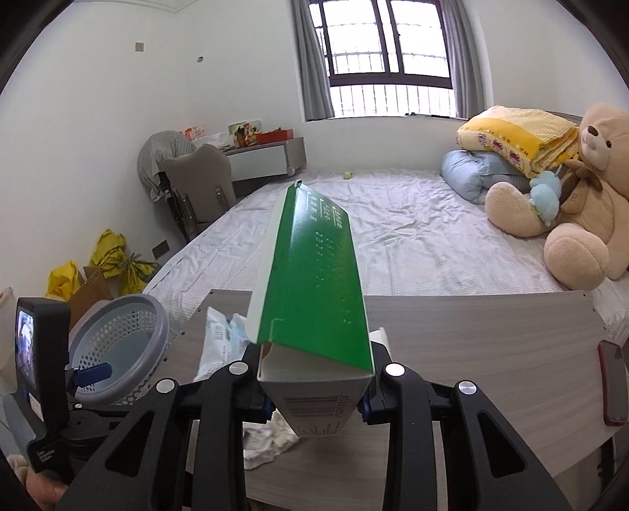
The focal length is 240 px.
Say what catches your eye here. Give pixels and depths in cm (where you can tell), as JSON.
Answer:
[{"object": "bed", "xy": [412, 244], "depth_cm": 67.7}, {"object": "dark red phone", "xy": [612, 389]}, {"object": "grey table", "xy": [472, 353], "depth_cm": 25.1}]

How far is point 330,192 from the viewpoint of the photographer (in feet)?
3.92

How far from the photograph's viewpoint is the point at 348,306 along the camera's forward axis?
0.07 m

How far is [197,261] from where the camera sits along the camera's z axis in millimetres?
737

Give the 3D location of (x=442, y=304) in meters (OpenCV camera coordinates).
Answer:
(0.195, 0.055, 0.335)

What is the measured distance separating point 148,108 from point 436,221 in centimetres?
199.5

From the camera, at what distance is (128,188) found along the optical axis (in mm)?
1194

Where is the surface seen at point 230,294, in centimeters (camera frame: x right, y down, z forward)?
(-15.6, 4.8, 42.2)

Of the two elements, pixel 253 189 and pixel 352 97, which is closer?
pixel 253 189

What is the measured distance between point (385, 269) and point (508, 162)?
0.91 meters

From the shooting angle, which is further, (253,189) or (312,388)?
(253,189)

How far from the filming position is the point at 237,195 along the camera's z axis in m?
1.53

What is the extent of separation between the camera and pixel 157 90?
1174mm

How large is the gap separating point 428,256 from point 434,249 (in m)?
0.04

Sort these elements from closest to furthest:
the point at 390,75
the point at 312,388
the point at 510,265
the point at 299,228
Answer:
1. the point at 312,388
2. the point at 299,228
3. the point at 510,265
4. the point at 390,75

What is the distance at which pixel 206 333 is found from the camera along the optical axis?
0.26 m

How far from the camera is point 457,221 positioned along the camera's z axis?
790 mm

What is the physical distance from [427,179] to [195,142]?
147.7 centimetres
